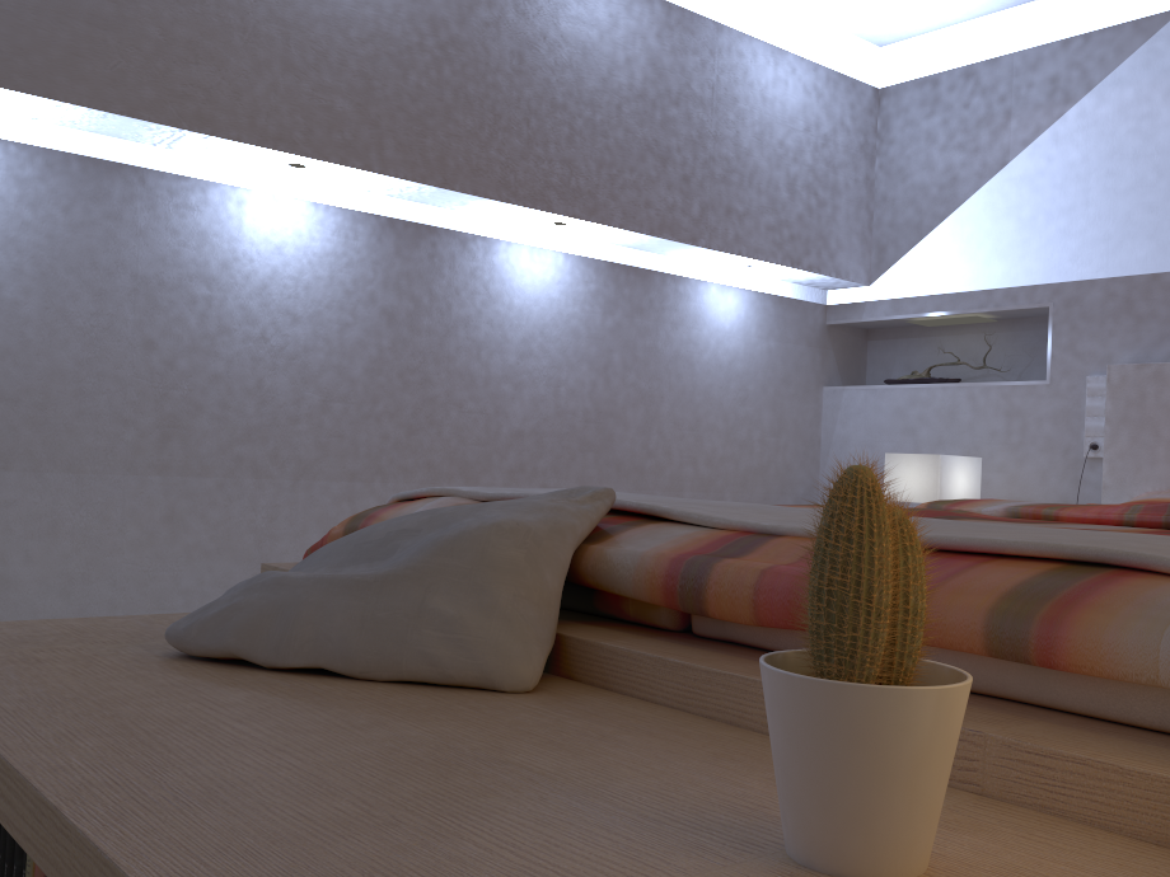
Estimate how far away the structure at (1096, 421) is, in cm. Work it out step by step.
Edge pixels: (1096, 375), (1093, 457)
True size ≈ 28.8 cm
Apparent size = √((1096 − 1093)² + (457 − 375)²) = 82 px
Focal length ≈ 1130 px
Depth = focal length × true size / apparent size = 1130 × 28.8 / 82 = 396.9 cm
